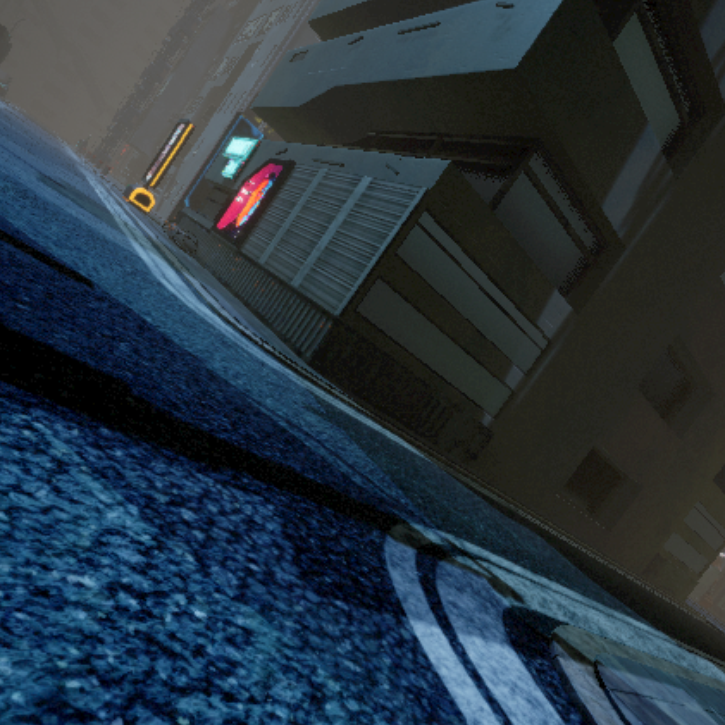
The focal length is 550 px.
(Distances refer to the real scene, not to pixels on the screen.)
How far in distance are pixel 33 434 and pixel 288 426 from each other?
222 cm

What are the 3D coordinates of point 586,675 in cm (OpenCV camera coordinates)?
(117, 164, 259)

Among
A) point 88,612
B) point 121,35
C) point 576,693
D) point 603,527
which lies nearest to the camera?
point 88,612

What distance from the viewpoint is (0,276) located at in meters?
2.90

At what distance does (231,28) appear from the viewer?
46197 mm

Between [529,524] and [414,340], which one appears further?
[414,340]

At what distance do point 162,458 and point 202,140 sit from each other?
36.7 meters

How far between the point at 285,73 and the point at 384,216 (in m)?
10.7

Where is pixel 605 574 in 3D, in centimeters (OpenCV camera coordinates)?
(409, 357, 853)

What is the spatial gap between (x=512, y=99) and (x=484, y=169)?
53.3 inches

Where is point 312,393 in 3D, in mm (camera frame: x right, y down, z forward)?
(-518, 368, 6087)

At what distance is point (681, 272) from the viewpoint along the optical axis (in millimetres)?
11078

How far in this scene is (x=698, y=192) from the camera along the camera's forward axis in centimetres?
1048

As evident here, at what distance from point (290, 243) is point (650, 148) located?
653 cm

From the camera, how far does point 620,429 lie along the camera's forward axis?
39.6 ft

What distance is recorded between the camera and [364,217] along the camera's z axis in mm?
8988

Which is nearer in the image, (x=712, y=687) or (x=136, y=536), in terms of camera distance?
(x=136, y=536)

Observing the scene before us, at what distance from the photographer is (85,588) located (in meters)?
1.15

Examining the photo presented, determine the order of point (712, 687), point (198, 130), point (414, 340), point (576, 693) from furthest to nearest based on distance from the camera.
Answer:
point (198, 130) > point (414, 340) > point (712, 687) > point (576, 693)

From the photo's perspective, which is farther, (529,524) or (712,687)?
(529,524)

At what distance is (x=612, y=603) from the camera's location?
584cm

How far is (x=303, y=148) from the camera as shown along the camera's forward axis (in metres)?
12.8

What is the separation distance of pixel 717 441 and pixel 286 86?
50.2 feet
